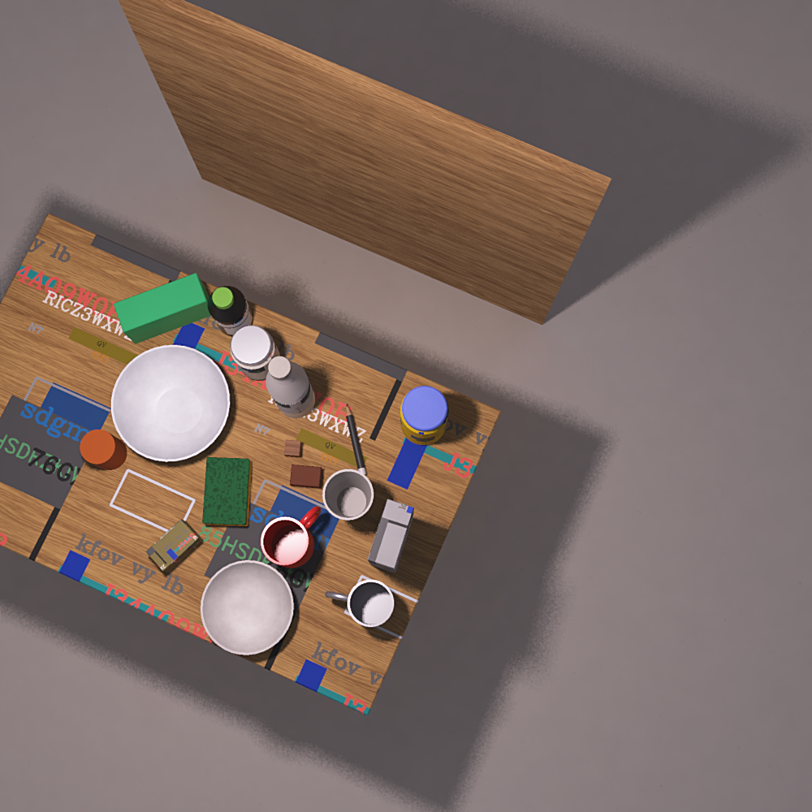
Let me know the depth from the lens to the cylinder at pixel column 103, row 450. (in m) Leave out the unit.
1.63
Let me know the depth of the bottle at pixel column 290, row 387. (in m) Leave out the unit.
1.55
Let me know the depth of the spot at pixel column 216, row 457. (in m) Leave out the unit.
1.67
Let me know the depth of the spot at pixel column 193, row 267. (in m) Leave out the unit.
2.40
